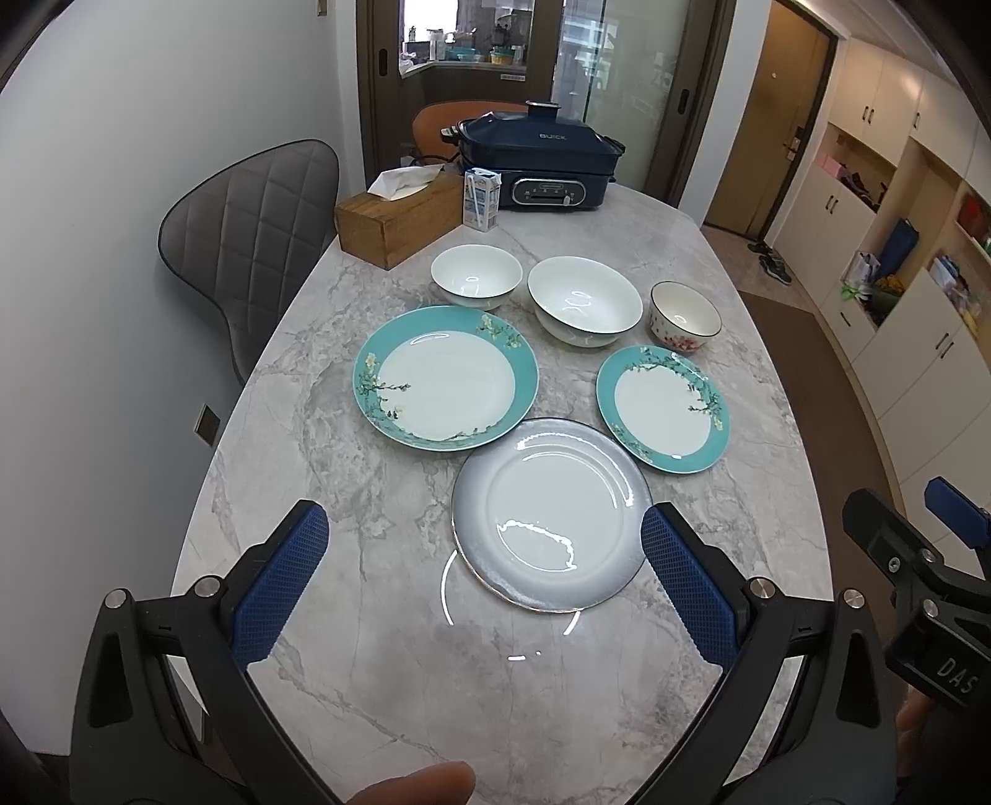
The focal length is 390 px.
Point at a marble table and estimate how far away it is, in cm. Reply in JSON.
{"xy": [347, 651], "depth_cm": 30.9}
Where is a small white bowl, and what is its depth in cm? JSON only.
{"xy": [475, 277], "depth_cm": 60.5}
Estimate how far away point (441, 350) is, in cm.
53.2
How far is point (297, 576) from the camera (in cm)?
8.4
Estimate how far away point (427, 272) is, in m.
0.629
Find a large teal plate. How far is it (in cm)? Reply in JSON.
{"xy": [444, 378], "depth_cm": 50.4}
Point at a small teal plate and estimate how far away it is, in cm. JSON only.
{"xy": [663, 409], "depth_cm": 49.4}
